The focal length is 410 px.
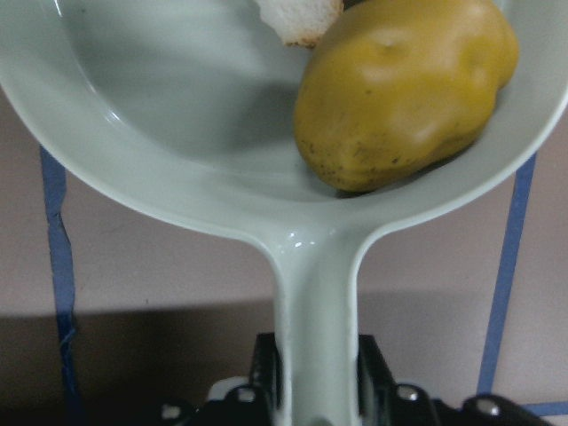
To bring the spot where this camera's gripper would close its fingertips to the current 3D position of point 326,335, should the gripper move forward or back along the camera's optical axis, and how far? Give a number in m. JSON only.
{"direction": "back", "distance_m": 0.019}

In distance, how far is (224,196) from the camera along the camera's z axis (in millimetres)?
174

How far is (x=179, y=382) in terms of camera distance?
0.228m

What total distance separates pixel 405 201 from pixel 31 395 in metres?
0.217

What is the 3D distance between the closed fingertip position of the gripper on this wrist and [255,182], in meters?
0.081

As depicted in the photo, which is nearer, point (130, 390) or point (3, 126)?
point (3, 126)

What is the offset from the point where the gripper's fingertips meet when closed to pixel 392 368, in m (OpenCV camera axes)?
(0.051, 0.034, 0.084)

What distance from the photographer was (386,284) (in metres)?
0.230

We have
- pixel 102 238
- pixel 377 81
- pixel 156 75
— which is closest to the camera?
pixel 377 81

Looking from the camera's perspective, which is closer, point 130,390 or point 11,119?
point 11,119

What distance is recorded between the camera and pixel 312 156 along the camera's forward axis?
0.541ft

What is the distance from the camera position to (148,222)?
20.6cm

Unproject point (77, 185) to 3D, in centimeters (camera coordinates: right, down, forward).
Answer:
(-10.0, -1.3, 19.7)

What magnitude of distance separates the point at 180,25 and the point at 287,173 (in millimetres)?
80

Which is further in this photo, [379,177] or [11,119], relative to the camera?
[11,119]

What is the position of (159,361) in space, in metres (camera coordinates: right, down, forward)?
(-0.069, 0.081, 0.224)

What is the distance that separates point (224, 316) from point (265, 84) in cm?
12.2

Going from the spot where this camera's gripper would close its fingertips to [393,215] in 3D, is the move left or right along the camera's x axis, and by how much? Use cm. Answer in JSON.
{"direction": "right", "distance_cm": 2.7}

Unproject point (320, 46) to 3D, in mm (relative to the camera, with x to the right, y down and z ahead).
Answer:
(14, -64, 160)

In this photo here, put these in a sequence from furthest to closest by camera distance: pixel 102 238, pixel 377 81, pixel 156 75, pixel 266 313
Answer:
pixel 266 313 → pixel 102 238 → pixel 156 75 → pixel 377 81

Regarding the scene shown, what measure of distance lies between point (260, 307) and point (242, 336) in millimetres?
20

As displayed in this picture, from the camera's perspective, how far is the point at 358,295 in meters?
0.230

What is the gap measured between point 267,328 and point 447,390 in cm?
12.0

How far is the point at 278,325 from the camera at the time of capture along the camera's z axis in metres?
0.143

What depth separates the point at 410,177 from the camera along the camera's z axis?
0.166m

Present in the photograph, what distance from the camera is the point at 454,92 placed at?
146mm

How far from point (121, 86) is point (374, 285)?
16.2 cm
